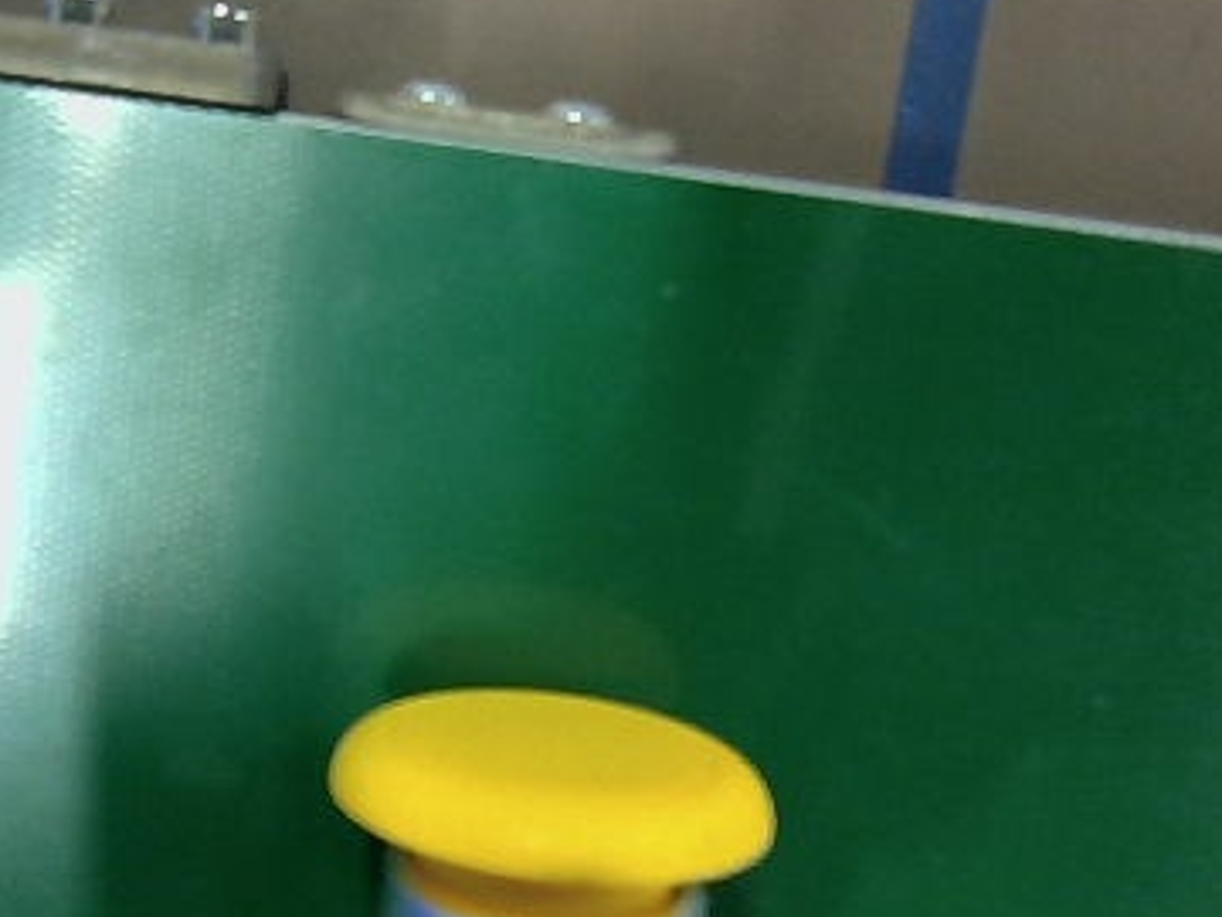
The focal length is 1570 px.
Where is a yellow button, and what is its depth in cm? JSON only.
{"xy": [609, 806], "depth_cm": 13.7}
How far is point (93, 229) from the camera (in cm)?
15.3
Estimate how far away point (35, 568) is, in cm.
15.9
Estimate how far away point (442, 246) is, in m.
0.153
